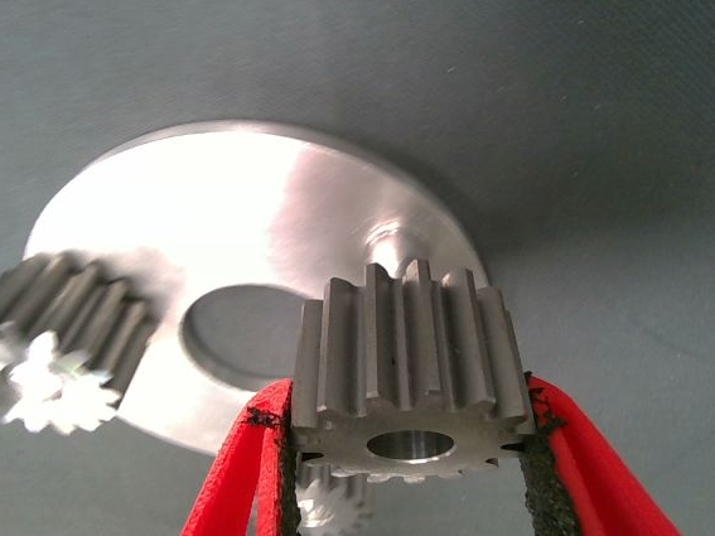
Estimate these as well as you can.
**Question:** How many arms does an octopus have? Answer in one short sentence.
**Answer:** An octopus has eight arms.

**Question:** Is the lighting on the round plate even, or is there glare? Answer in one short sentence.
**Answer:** The lighting is uneven, with bright glare washing out part of the plate.

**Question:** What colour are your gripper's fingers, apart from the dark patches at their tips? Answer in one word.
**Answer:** Red

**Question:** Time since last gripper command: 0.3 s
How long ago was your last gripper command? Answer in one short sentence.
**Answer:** My last gripper command was 0.3 s ago.

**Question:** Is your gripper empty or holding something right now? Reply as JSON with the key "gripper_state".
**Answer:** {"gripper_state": "holding something"}

**Question:** Which has more distance from the camera: the spot at pixel (651, 285) or the spot at pixel (399, 202)?
**Answer:** the spot at pixel (651, 285)

